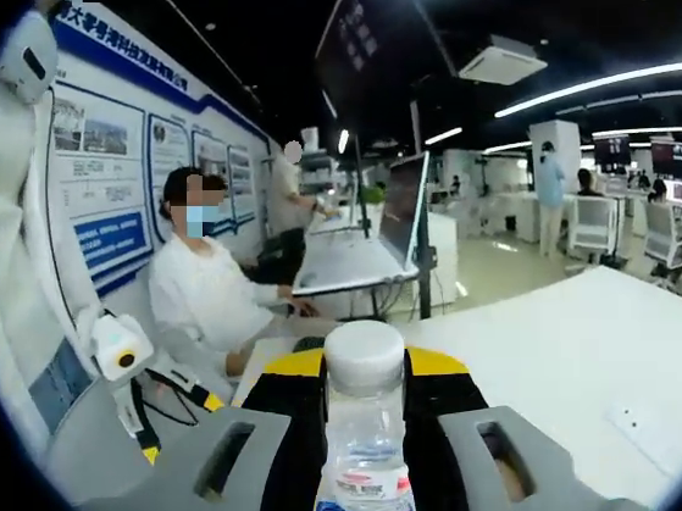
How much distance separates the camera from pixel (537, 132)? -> 11.2 feet
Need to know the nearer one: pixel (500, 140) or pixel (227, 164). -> Pixel (227, 164)
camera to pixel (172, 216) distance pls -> 2.4 feet
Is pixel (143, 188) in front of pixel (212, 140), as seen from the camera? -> Yes
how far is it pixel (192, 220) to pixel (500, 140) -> 17.9 feet
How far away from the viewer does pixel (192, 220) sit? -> 2.5 feet
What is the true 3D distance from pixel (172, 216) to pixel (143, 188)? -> 4.2 feet
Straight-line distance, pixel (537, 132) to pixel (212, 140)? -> 18.1 feet
